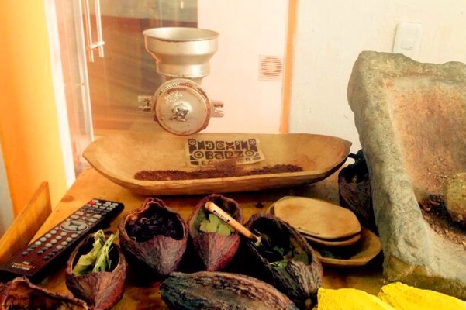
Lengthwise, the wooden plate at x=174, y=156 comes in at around 39.6 cm.
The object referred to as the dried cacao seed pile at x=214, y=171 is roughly 25.9 cm long.
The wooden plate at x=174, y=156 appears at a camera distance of 117.7 cm.
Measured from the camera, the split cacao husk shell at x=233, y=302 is 80.8 cm away.
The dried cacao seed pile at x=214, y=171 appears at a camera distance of 115.1 cm.
